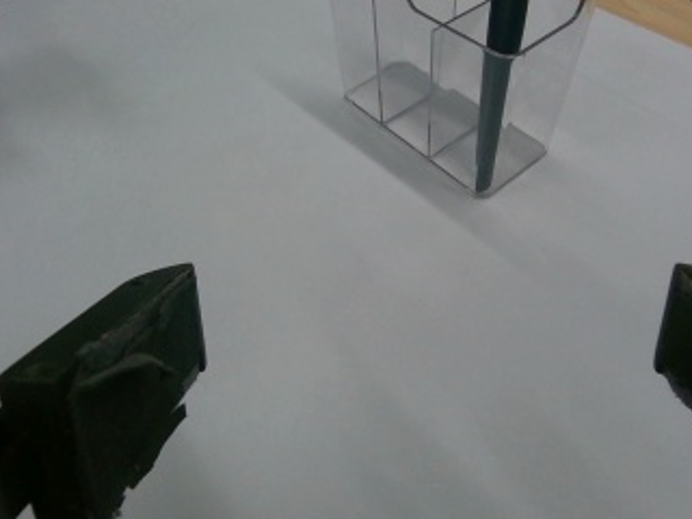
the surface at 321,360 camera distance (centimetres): 21.2
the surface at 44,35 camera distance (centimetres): 39.3
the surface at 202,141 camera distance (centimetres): 30.4
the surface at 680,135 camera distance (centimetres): 26.3
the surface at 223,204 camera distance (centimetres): 27.2
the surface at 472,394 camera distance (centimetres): 19.5
